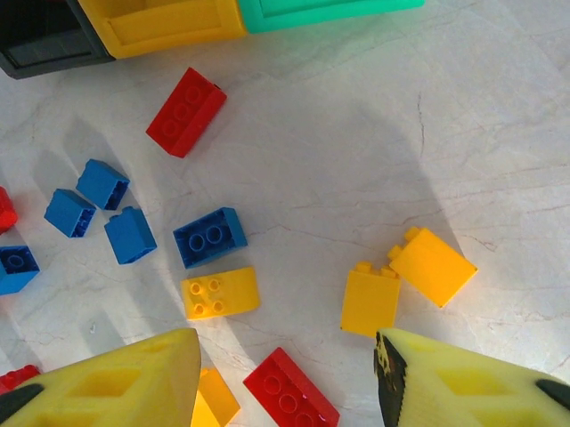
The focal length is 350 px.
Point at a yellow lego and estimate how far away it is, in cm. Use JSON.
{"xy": [426, 261], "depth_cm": 20.6}
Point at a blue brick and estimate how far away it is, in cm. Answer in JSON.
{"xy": [215, 235], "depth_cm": 26.7}
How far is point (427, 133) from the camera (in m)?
0.239
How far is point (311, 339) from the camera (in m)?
0.258
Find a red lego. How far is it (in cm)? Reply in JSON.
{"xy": [197, 100], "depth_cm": 27.1}
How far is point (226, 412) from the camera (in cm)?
25.8
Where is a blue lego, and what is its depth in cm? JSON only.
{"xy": [101, 184], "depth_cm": 30.5}
